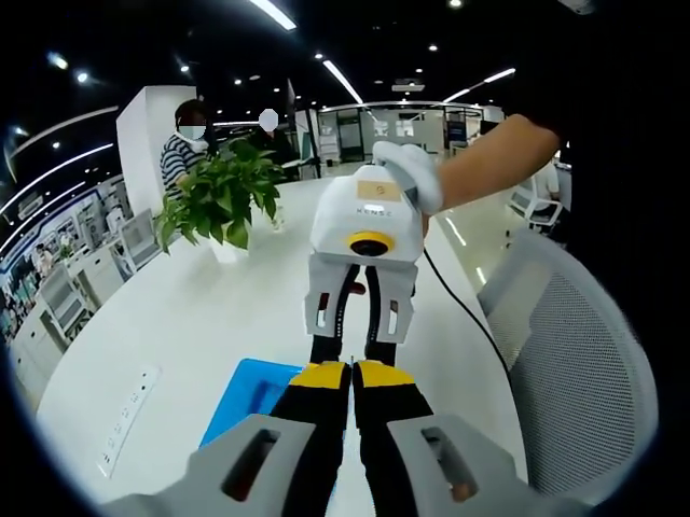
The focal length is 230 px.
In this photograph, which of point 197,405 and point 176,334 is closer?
point 197,405

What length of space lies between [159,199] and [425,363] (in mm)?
3202

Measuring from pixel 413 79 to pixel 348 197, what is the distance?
5852mm

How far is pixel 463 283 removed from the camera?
0.42m

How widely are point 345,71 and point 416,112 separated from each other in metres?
2.38

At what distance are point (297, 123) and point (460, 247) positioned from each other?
200.7cm

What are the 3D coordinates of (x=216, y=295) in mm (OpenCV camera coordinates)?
(-325, 89, 481)

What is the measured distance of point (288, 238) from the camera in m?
0.72

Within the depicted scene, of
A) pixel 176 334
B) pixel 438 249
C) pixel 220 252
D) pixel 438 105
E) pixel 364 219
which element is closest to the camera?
pixel 364 219

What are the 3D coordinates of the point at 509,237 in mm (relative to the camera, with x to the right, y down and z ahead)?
(1910, -259, 2229)

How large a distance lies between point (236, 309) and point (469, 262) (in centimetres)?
202.2

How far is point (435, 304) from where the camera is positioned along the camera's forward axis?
1.277 ft

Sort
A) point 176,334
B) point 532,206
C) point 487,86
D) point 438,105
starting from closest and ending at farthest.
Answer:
point 176,334, point 532,206, point 487,86, point 438,105

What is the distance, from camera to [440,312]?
36.7 cm

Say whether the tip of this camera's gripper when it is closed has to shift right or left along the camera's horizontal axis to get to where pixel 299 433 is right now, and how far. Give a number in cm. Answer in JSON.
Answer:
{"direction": "left", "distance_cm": 1.8}

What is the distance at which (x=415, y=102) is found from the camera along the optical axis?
4.87 m

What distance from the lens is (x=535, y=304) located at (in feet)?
0.85

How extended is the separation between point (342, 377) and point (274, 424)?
0.156 feet

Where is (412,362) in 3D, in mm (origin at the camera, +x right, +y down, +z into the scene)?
(89, 147, 292)

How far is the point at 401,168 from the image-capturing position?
135 millimetres

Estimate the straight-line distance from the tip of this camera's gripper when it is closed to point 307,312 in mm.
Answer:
68

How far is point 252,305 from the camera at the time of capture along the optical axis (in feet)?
1.45

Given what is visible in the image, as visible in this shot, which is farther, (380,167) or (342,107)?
(342,107)

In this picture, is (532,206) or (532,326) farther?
(532,206)

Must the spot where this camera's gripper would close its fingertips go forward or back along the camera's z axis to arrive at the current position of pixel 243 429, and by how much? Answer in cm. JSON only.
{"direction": "back", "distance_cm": 6.9}

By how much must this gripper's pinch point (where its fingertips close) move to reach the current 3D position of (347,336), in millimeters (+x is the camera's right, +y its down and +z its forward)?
(-7, 66, 236)

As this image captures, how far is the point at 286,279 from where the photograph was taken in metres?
0.52
